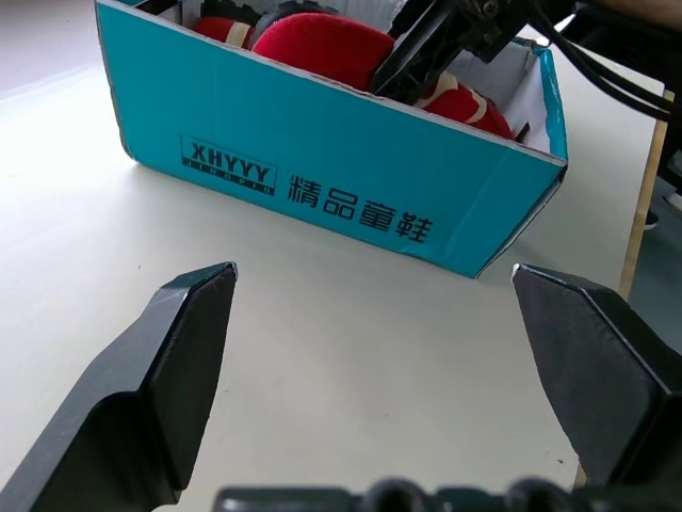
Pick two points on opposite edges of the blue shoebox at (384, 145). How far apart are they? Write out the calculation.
True size ≈ 21.7 cm
Edges: (115, 110), (563, 169)
Apparent size = sqrt((563 - 115)^2 + (169 - 110)^2) = 452 px
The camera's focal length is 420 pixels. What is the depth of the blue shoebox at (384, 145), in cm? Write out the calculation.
Depth = focal length * true size / apparent size = 420 * 21.7 / 452 = 20.2 cm
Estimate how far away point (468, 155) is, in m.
0.183
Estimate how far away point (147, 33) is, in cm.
17.9
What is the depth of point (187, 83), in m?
0.191
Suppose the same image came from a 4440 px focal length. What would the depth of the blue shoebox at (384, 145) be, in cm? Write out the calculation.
Depth = focal length * true size / apparent size = 4440 * 21.7 / 452 = 213.2 cm
